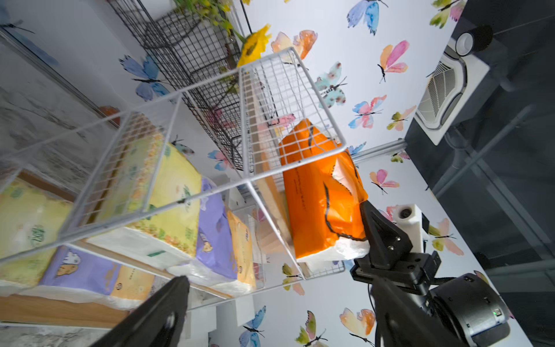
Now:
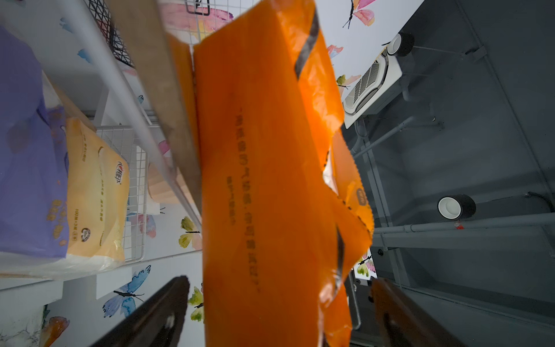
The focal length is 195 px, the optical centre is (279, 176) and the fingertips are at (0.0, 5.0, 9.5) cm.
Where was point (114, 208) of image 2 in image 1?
[248, 255]
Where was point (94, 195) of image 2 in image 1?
[240, 249]
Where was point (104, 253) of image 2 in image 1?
[247, 282]
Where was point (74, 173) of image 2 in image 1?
[233, 238]
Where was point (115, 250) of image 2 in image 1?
[251, 280]
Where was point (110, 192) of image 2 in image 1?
[245, 246]
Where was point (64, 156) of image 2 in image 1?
[230, 231]
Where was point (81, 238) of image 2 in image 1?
[239, 271]
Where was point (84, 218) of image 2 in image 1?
[239, 261]
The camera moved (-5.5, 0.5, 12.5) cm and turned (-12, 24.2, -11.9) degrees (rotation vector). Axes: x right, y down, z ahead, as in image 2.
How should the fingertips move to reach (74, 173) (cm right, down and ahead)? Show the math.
Same point in image 1: (233, 238)
Lens distortion: small
Corrected for the turn = (233, 238) rotated by (12, -24.2, 11.9) degrees = (124, 182)
Parallax in x = 124 - 74 = 50 px
Pixels from centre = 124 - 279 = -155 px
Depth = (focal length * move right - pixels from centre * move ahead) / parallax = (195 * (-5.5) - (-155) * 12.5) / 50 = (-1072.5 - (-1937.5)) / 50 = 865 / 50 = 17.3 cm
Right of the camera = (x - centre x) * depth / focal length = (74 - 279) * 17.3 / 195 = -18.2 cm
Down from the camera = (y - centre y) * depth / focal length = (173 - 176) * 17.3 / 195 = -0.3 cm
Offset = (right, down, depth) - fingertips = (-18.2, -0.3, 17.3) - (0.0, 5.0, 9.5) = (-18.2, -5.3, 7.8) cm
Is that point where the fingertips would close? no
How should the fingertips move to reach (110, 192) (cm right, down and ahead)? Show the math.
Same point in image 1: (245, 246)
Lens distortion: small
Corrected for the turn = (245, 246) rotated by (12, -24.2, 11.9) degrees = (140, 192)
Parallax in x = 140 - 110 = 30 px
Pixels from centre = 140 - 279 = -139 px
Depth = (focal length * move right - pixels from centre * move ahead) / parallax = (195 * (-5.5) - (-139) * 12.5) / 30 = (-1072.5 - (-1737.5)) / 30 = 665 / 30 = 22.2 cm
Right of the camera = (x - centre x) * depth / focal length = (110 - 279) * 22.2 / 195 = -19.2 cm
Down from the camera = (y - centre y) * depth / focal length = (192 - 176) * 22.2 / 195 = 1.8 cm
Offset = (right, down, depth) - fingertips = (-19.2, 1.8, 22.2) - (0.0, 5.0, 9.5) = (-19.2, -3.2, 12.7) cm
Is that point where the fingertips would close? no
